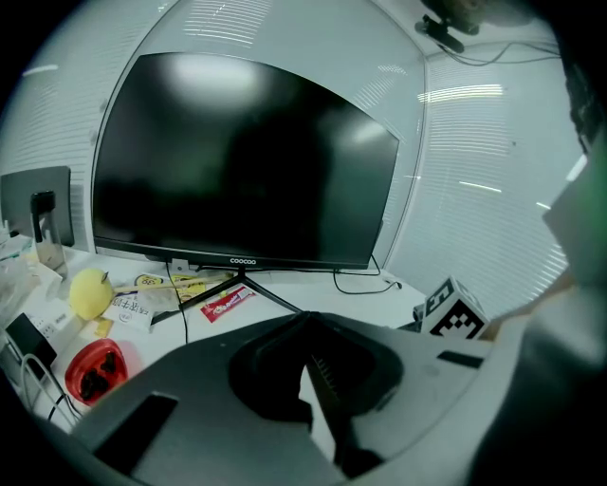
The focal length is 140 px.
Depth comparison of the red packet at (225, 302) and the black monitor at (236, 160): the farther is the red packet.
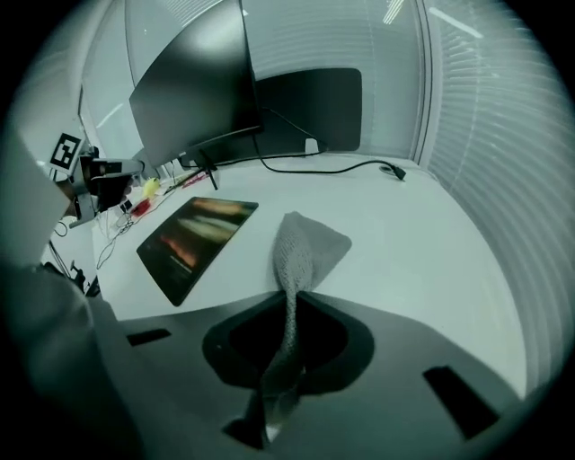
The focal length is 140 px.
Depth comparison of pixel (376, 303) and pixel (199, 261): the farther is pixel (199, 261).
